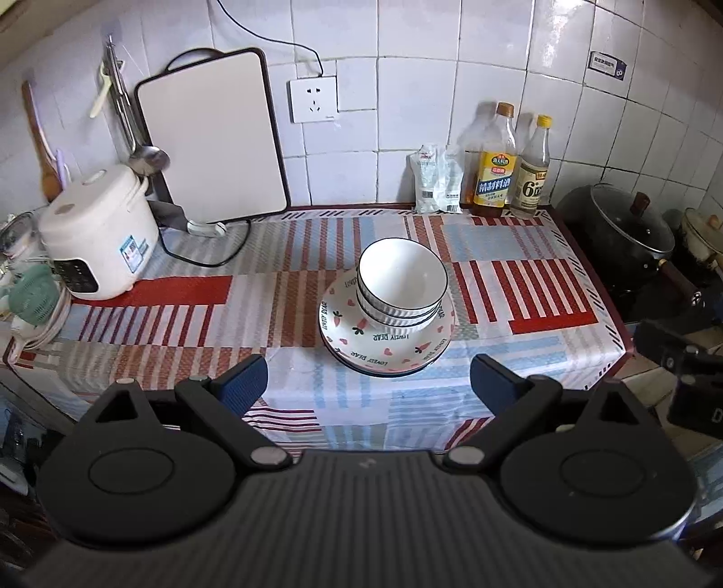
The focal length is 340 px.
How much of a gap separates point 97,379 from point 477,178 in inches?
33.45

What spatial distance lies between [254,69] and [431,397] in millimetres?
629

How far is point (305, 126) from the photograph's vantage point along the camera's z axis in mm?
612

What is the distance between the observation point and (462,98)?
578 mm

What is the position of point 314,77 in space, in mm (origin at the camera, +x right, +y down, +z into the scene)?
(-93, -372, 538)

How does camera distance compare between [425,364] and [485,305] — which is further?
[485,305]

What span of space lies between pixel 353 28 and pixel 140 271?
628 millimetres

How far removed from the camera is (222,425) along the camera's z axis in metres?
0.070

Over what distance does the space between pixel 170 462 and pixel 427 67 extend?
663mm

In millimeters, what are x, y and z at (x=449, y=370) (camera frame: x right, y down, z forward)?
(124, 133, 471)

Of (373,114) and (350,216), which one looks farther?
(350,216)

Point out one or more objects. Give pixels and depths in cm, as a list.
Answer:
- white rice cooker (97, 235): 45.8 cm
- white cutting board (212, 140): 58.0 cm
- table (180, 289): 58.4 cm

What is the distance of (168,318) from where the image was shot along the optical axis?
537 millimetres

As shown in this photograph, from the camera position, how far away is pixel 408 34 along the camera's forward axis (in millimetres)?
483

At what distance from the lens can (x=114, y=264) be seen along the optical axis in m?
0.510

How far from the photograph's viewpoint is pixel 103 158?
0.573 metres

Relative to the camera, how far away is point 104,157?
22.55 inches

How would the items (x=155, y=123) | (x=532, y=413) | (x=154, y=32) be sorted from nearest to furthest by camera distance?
1. (x=532, y=413)
2. (x=154, y=32)
3. (x=155, y=123)
